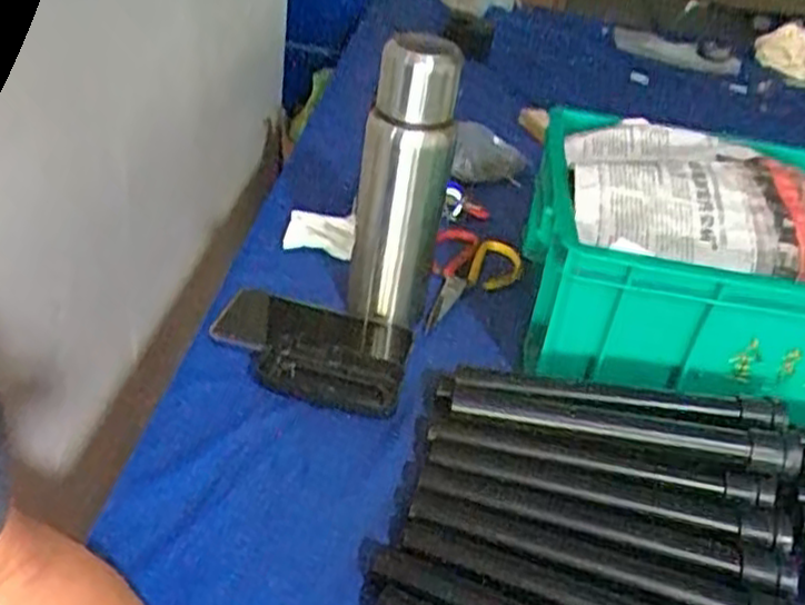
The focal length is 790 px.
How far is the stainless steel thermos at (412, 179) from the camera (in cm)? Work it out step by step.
Edges: (425, 33), (384, 323)
True size across the line of sight ≈ 24.2 cm
Size in pixels = sqrt((425 - 384)^2 + (323 - 33)^2) = 293 px
Distance = focal length * true size / size in pixels = 790 * 24.2 / 293 = 65.2 cm
